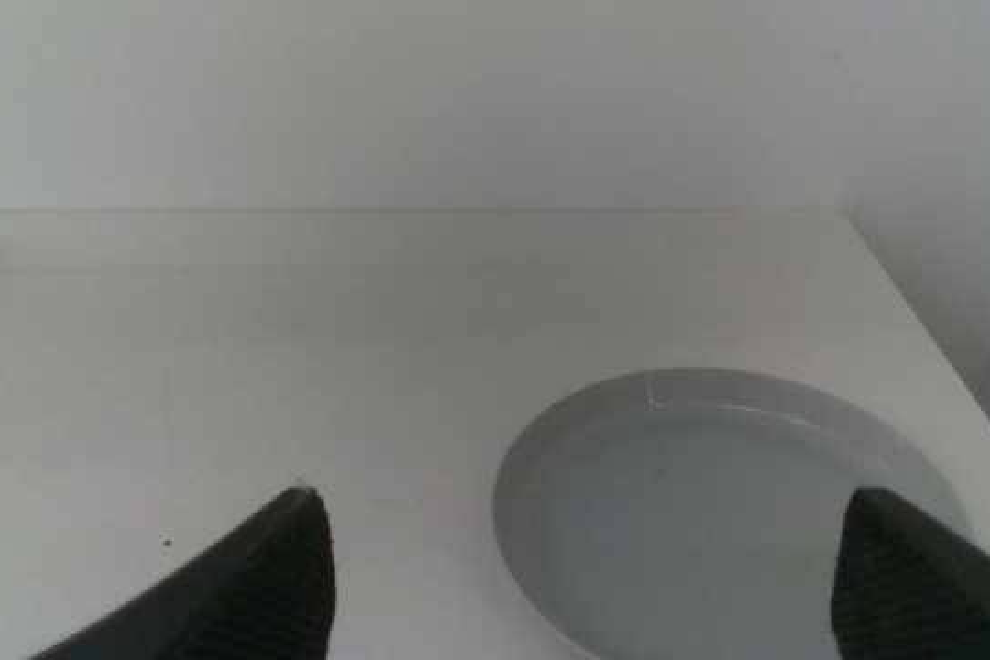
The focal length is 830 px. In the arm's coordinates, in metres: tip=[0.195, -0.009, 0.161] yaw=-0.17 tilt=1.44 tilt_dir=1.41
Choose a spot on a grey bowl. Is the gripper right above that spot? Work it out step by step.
Grey bowl: at (734, 495)
Going straight down, the gripper lands: below the picture
Gap right in the picture ≈ 0.074 m
Gap up in the picture ≈ 0.195 m
Picture right, in the arm's axes = (cos(yaw), sin(yaw)) = (cos(-0.17), sin(-0.17)) = (0.986, -0.169)
Picture up, in the arm's axes = (-sin(yaw), cos(yaw)) = (0.169, 0.986)
Move = gap right × picture right + gap up × picture up = 0.074 × (0.986, -0.169) + 0.195 × (0.169, 0.986) = (0.106, 0.180) m
Goal = tip + move = (0.195, -0.009) + (0.106, 0.180) = (0.301, 0.171) m
Distance to move = √(0.106² + 0.180²) = 0.209 m
Lined up (within 0.02 m)? 0.209 ≥ 0.02, so no
